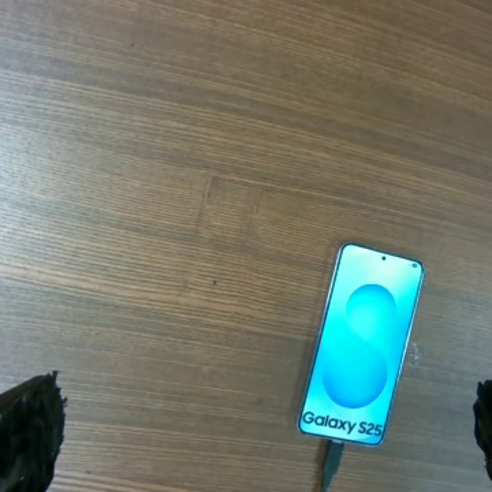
Input: Estimate depth: the phone at (376, 286). A rough figure will do.
Output: 0.34 m.
Input: right of the claw: the phone at (376, 286)?
Output: Yes.
